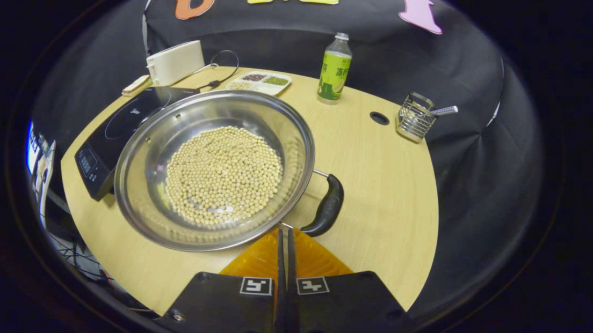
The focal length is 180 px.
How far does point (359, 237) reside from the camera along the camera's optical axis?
0.21 m

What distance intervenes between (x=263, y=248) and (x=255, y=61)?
0.77m

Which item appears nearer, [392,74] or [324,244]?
[324,244]

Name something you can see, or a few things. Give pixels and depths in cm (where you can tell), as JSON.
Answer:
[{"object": "pale wooden table", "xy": [378, 182], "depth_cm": 27.0}, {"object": "green bottle", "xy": [334, 69], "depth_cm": 32.1}, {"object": "wire holder", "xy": [413, 117]}, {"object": "white toaster", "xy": [174, 63], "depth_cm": 37.9}, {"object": "black induction cooktop", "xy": [109, 136]}]

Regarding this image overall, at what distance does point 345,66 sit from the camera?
313 mm

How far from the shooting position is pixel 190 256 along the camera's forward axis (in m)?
0.16

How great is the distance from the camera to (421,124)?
311 mm

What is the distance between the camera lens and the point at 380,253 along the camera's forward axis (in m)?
0.19

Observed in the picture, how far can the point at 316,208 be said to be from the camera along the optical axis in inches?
9.08

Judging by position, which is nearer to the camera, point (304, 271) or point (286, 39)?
point (304, 271)

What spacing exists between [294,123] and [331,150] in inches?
4.59

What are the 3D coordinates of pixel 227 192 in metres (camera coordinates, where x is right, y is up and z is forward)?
(-0.091, -0.040, 0.214)

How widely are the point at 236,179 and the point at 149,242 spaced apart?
0.586ft

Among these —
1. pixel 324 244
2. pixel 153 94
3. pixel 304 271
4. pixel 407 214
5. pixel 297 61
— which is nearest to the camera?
pixel 304 271

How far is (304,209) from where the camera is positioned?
228 millimetres

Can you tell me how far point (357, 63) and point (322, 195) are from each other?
0.58 m

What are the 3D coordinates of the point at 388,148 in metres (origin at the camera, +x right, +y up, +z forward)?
(0.197, 0.043, 0.329)

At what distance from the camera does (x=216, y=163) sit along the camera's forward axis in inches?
9.29
